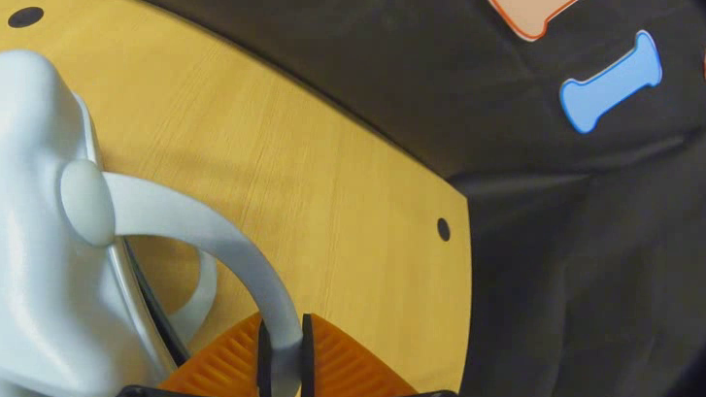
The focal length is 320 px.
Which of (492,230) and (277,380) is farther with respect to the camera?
(492,230)

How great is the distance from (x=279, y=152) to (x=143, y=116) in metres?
0.220

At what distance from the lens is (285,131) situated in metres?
0.500

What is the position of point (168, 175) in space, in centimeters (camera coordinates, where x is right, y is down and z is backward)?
(-22.8, -3.3, -33.7)

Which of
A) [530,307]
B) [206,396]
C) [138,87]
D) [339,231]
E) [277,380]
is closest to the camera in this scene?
[206,396]

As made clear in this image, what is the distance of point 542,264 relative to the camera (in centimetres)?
67.0

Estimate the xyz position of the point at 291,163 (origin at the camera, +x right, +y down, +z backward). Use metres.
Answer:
(-0.097, -0.064, -0.488)

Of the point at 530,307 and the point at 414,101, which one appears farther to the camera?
the point at 530,307

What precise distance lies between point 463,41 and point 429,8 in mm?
79

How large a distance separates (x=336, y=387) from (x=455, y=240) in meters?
0.776

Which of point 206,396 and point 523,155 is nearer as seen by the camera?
point 206,396

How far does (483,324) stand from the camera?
765 mm

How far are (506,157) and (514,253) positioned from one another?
0.296 m

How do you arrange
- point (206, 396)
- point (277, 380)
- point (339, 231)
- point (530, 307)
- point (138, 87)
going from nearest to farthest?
point (206, 396) → point (277, 380) → point (138, 87) → point (339, 231) → point (530, 307)

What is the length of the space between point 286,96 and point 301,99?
34 millimetres

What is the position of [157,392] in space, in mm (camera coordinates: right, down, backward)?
(-51, 64, -59)

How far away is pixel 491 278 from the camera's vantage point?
2.605 feet

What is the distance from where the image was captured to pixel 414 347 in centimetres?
55.6

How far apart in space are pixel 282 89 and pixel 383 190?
30.1cm

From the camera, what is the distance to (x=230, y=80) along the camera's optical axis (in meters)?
0.450

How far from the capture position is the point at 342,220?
1.735ft

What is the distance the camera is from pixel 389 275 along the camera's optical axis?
0.574 meters

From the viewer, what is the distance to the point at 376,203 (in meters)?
0.609
